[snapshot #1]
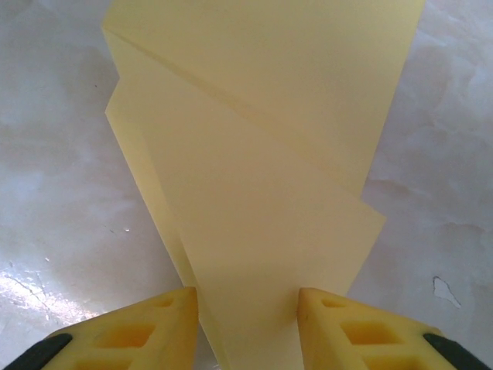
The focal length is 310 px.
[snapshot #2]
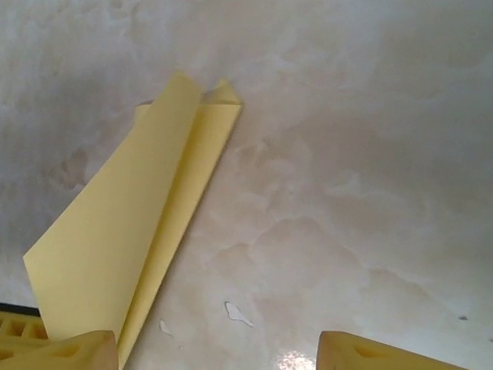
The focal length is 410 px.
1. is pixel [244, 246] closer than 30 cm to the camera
yes
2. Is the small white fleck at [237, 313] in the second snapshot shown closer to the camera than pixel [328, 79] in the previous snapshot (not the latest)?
no
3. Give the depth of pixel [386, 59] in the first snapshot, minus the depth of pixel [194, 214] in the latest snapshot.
-6.9 cm
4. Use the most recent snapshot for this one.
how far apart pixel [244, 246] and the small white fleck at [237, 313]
2.9 cm
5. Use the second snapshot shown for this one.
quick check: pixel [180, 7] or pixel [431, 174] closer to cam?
pixel [431, 174]
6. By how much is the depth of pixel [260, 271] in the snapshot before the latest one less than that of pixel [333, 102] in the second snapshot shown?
3.8 cm
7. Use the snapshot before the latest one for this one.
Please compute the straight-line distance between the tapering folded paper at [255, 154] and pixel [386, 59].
6.7 cm
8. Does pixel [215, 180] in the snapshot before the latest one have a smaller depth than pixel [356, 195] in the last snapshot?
yes
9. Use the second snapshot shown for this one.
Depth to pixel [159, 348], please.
20.8 cm
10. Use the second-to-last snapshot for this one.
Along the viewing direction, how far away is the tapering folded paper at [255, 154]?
11.0 cm
